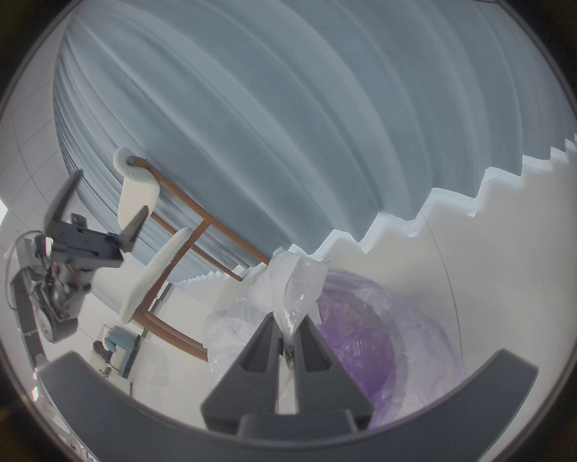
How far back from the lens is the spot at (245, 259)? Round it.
0.80 meters
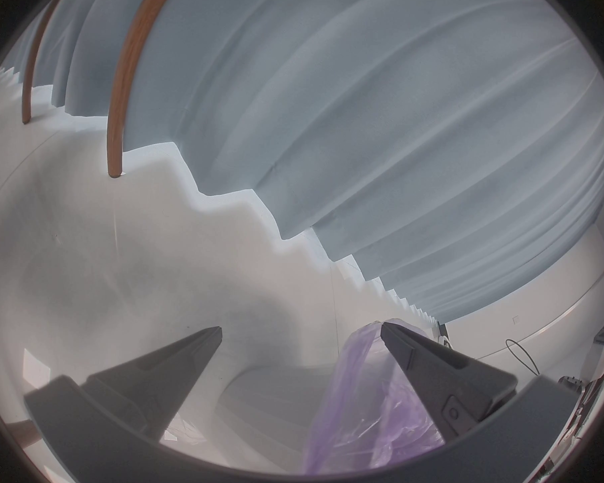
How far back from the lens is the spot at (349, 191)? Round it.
0.30 meters
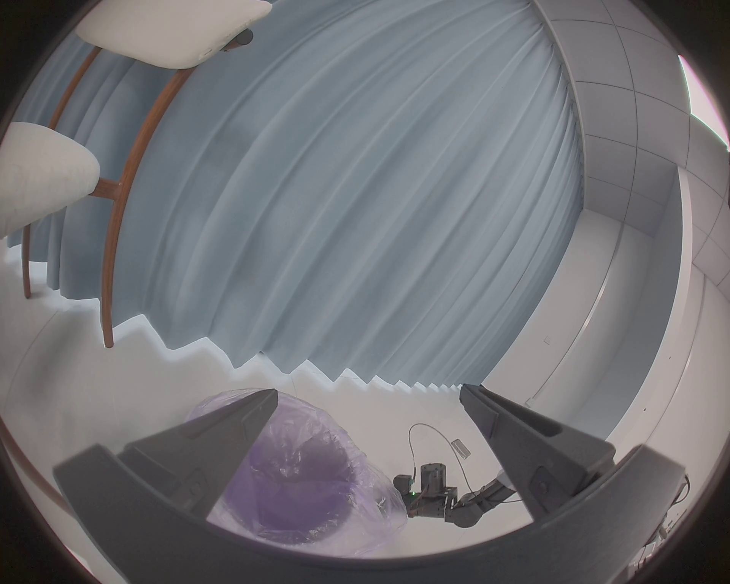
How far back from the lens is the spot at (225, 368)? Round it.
0.50 meters
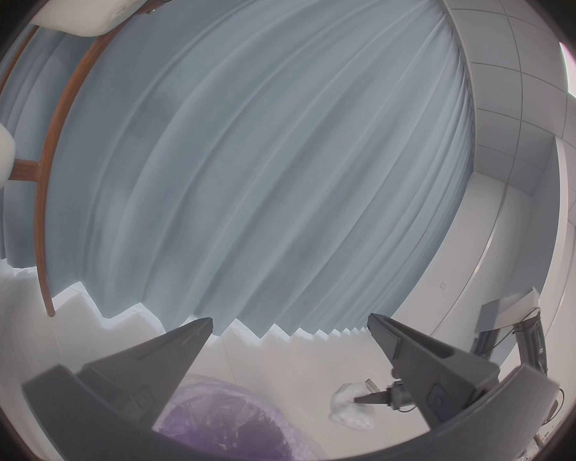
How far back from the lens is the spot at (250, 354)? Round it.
0.56 meters
